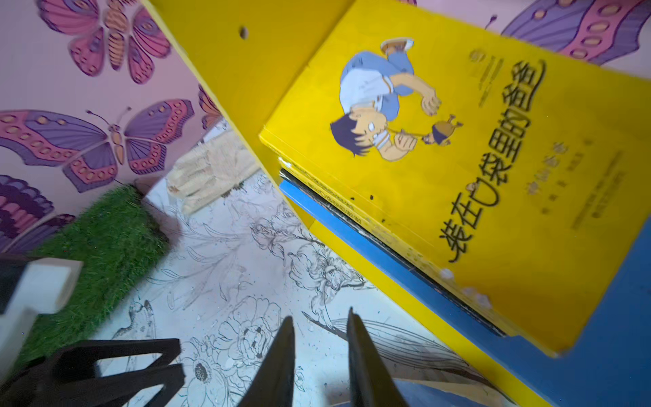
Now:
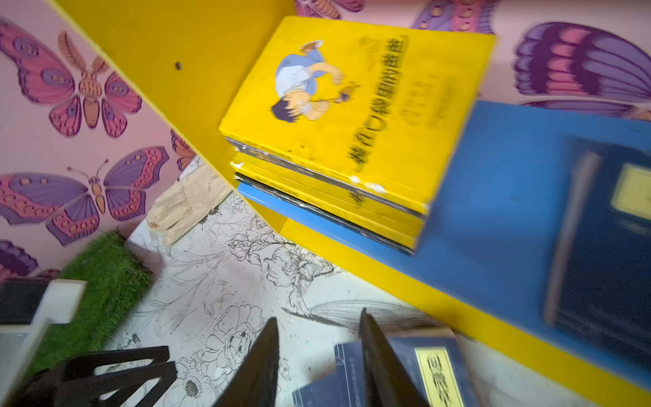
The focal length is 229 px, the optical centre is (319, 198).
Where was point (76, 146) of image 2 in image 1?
[97, 87]
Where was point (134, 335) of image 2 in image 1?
[147, 301]
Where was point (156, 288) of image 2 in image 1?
[171, 257]
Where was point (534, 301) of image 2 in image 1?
out of view
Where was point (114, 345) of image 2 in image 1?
[125, 307]
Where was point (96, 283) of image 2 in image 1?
[111, 240]
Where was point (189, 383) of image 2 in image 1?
[199, 366]
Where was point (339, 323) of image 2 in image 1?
hidden
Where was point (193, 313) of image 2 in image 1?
[208, 293]
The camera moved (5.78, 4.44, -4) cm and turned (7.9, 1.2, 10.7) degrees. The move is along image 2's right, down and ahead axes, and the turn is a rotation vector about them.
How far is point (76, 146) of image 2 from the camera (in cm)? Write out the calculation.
In image 1: (97, 87)
Lens distortion: small, but non-square pixels can throw off triangulation
Depth by eye ≈ 43.3 cm
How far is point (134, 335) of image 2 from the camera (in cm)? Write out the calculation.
In image 1: (147, 301)
Lens distortion: small, but non-square pixels can throw off triangulation
Depth by eye ≈ 38.7 cm
